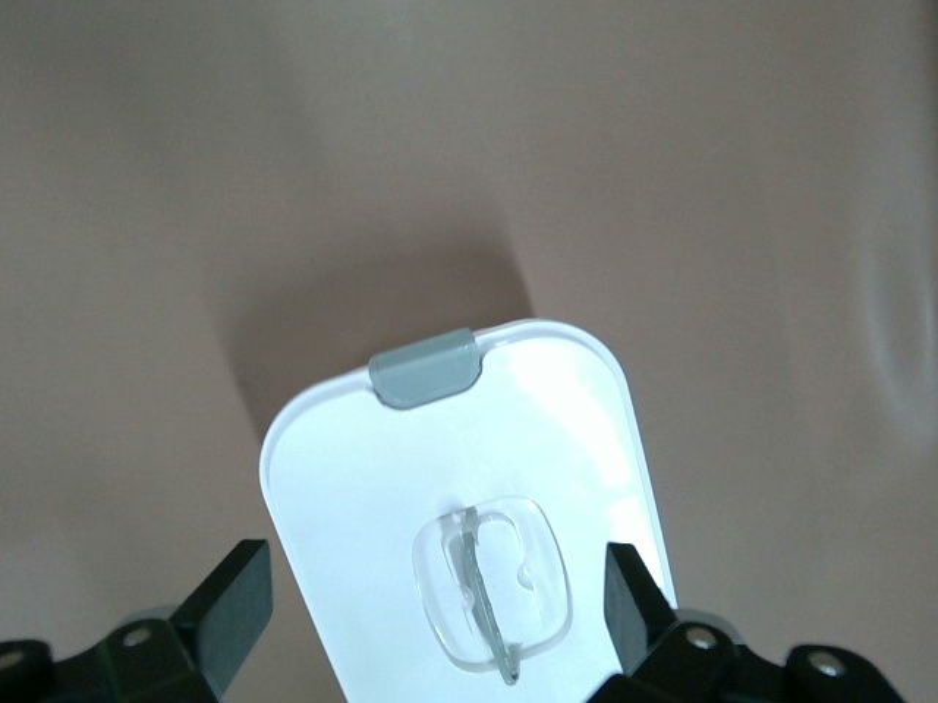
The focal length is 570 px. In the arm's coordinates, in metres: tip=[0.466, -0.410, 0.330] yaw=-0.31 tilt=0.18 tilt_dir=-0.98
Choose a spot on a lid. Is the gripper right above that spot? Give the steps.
Lid: at (450, 484)
Going straight down, the gripper lands at: (413, 405)
Error right in the picture ~ 0.021 m
Error up in the picture ~ -0.054 m
Picture right, in the arm's axes = (cos(yaw), sin(yaw)) = (cos(-0.31), sin(-0.31)) = (0.952, -0.305)
Picture up, in the arm's axes = (-sin(yaw), cos(yaw)) = (0.305, 0.952)
Move = error right * picture right + error up * picture up = 0.021 * (0.952, -0.305) + (-0.054) * (0.305, 0.952) = (0.004, -0.058) m
Goal = tip + move = (0.466, -0.410) + (0.004, -0.058) = (0.470, -0.468) m
Distance to move = sqrt(0.004**2 + (-0.058)**2) = 0.058 m
Lined up (within 0.02 m)? 0.058 >= 0.02, so no
